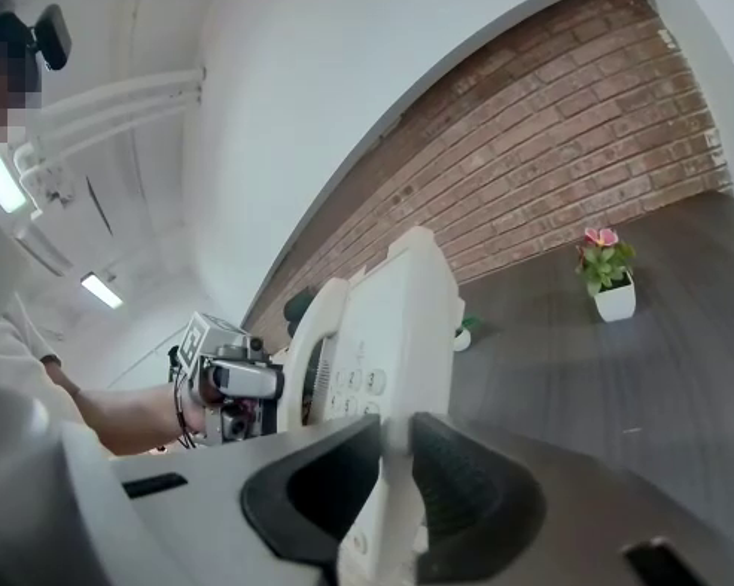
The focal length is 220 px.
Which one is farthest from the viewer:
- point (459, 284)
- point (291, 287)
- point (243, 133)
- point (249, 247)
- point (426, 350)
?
point (291, 287)

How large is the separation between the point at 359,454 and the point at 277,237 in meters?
1.456

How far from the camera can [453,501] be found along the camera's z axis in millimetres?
67

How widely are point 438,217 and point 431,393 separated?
0.836 meters

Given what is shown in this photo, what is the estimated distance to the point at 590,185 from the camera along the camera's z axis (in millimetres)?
445

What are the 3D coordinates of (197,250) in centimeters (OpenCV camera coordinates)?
(-252.4, -64.4, 297.6)

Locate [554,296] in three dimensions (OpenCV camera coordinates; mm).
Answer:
(431, 4, 416)

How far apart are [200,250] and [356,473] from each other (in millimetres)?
3698

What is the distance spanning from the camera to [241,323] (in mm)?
3398

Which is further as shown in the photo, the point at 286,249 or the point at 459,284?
the point at 286,249

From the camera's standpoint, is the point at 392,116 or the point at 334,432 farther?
the point at 392,116

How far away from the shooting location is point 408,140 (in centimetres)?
74.5

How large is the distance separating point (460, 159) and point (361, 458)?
854 millimetres

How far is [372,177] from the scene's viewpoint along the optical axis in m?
0.921

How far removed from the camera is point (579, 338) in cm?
27.9

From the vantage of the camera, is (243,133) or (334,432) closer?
(334,432)

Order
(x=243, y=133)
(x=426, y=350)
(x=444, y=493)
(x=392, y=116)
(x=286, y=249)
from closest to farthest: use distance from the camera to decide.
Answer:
(x=444, y=493), (x=426, y=350), (x=392, y=116), (x=243, y=133), (x=286, y=249)

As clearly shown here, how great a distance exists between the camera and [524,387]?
293mm

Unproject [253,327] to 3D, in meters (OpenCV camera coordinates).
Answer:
(-1.880, 0.559, 3.553)

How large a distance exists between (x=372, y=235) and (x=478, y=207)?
0.518 meters

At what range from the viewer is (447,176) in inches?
28.70

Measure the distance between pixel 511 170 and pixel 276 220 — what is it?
3.993ft

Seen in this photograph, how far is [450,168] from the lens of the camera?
2.329 feet
